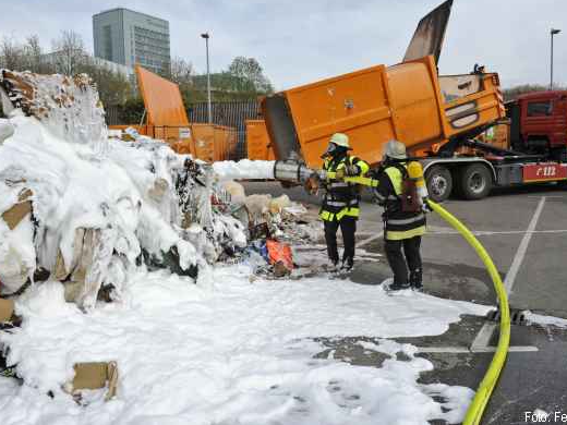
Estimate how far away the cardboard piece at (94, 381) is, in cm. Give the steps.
Endpoints: (70, 381), (118, 381)
Actual span: about 27.1 cm
Span in pixels = 118 - 70 = 48 px
Focal length: about 490 px
Depth = focal length * actual span / span in pixels = 490 * 27.1 / 48 = 276.6 cm
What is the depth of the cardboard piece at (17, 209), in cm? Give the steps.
Endpoints: (31, 192), (5, 222)
Actual span: about 27.3 cm
Span in pixels = sqrt((31 - 5)^2 + (222 - 192)^2) = 40 px
Depth = focal length * actual span / span in pixels = 490 * 27.3 / 40 = 334.4 cm
